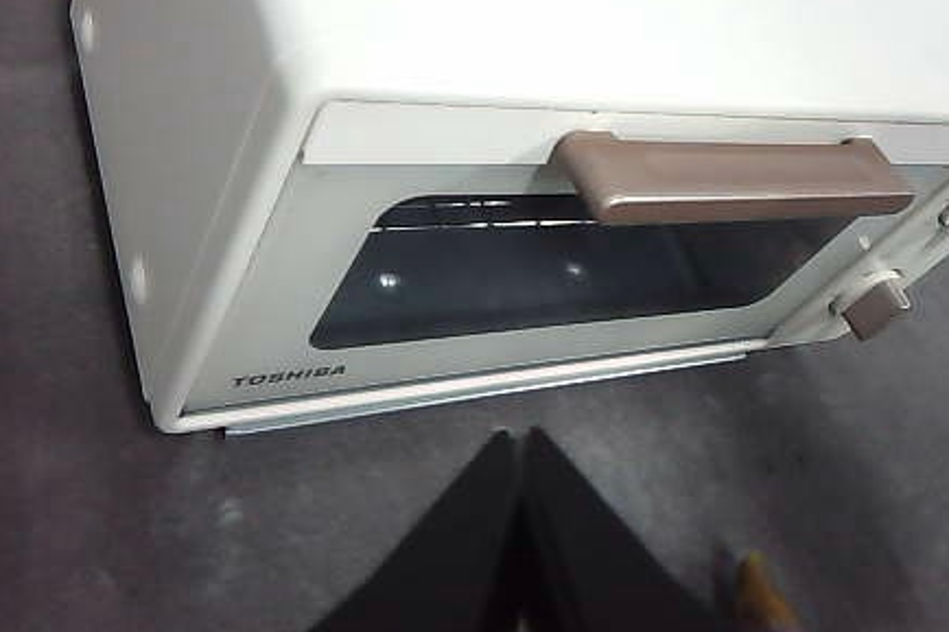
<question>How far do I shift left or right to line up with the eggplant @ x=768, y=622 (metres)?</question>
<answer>The horizontal offset in the image from the tool tip to the eggplant @ x=768, y=622 is 0.101 m to the right.</answer>
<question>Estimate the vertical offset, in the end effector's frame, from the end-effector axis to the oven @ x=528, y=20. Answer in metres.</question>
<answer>The up/down offset of the oven @ x=528, y=20 from the tool axis, in the gripper's frame, is 0.026 m up.</answer>
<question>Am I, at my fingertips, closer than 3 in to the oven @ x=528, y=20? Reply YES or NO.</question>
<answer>NO</answer>
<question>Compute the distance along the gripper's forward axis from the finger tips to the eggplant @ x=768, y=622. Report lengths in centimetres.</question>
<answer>The approach depth from the fingertips to the eggplant @ x=768, y=622 is about 22.4 cm.</answer>
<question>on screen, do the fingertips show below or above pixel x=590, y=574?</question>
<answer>The fingertips appear above pixel x=590, y=574 in the camera image.</answer>
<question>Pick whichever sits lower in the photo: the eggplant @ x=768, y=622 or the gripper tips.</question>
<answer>In the photo, the eggplant @ x=768, y=622 appears lower than the gripper tips.</answer>
